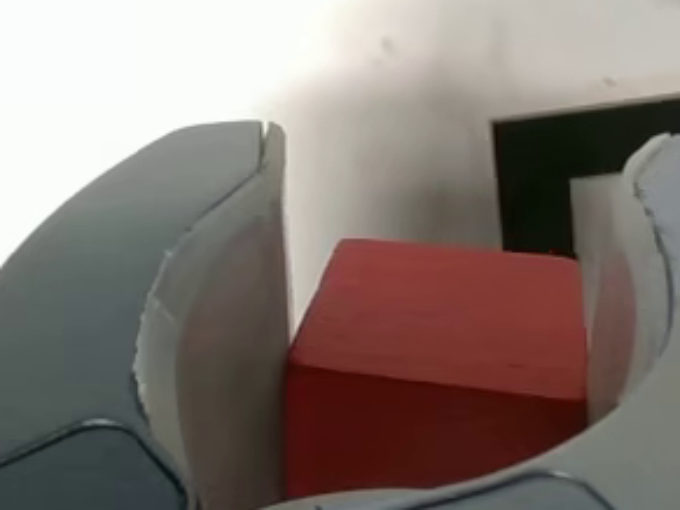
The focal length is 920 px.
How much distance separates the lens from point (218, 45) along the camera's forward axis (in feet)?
0.715

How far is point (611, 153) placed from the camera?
0.225 meters

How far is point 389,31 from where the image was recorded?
21.5 centimetres

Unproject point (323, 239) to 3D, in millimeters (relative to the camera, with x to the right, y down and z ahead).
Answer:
(-5, -4, 240)

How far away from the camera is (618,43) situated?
214mm

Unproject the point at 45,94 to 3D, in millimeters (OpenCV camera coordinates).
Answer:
(-75, -41, 225)

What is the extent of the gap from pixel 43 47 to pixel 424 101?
0.095 m

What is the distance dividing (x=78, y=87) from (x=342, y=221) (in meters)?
0.075

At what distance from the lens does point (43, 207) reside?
23.9cm

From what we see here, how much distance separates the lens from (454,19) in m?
0.213

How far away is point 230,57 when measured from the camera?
21.9 cm

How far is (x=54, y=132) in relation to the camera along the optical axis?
23.0cm

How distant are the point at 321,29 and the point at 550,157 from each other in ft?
0.211

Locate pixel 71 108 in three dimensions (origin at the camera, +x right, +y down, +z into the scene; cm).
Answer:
(-6.8, -3.7, 22.7)

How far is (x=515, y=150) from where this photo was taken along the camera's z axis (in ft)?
0.742
